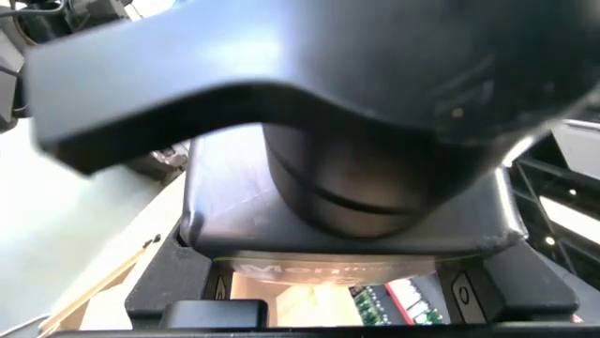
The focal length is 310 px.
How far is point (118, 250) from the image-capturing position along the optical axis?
3.839 ft

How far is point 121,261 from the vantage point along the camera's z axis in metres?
1.001

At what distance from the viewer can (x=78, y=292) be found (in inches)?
39.41
